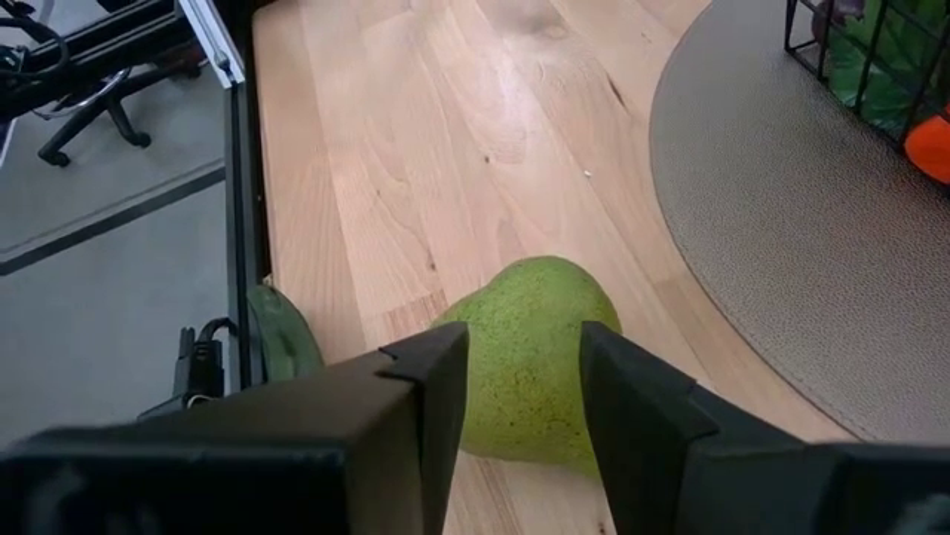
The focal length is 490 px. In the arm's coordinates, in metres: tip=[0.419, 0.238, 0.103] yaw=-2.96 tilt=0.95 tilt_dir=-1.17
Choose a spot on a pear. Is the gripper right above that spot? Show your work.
Pear: pixel (529, 366)
Spot straight below the gripper: (550, 408)
Gap right in the image ≈ -0.004 m
Gap up in the image ≈ 0.012 m
Image right, in the arm's axes = (cos(yaw), sin(yaw)) = (cos(-2.96), sin(-2.96)) = (-0.984, -0.181)
Image up, in the arm's axes = (-sin(yaw), cos(yaw)) = (0.181, -0.984)
Move = gap right × image right + gap up × image up = -0.004 × (-0.984, -0.181) + 0.012 × (0.181, -0.984) = (0.006, -0.011) m
Target = tip + move = (0.419, 0.238) + (0.006, -0.011) = (0.425, 0.227) m
Distance to move = √(0.006² + (-0.011)²) = 0.013 m
Lined up (within 0.02 m)? 0.013 < 0.02, so yes
